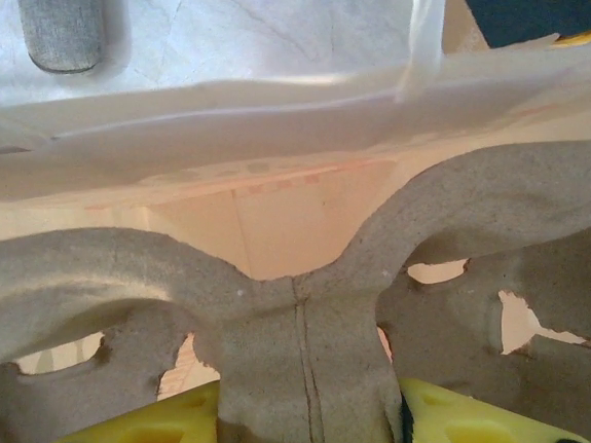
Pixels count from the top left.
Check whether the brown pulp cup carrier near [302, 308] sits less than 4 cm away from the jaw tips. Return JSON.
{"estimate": true}
